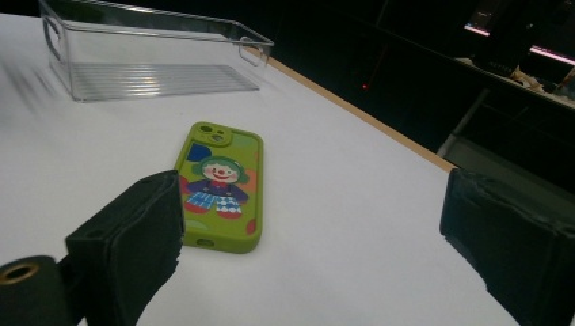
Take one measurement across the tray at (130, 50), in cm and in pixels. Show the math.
Actual size ≈ 25.8 cm
Edges: (49, 50), (270, 50)
Size in pixels = 270 - 49 = 221 px
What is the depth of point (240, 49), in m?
0.397
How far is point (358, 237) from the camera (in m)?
0.258
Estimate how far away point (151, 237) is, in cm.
6.9
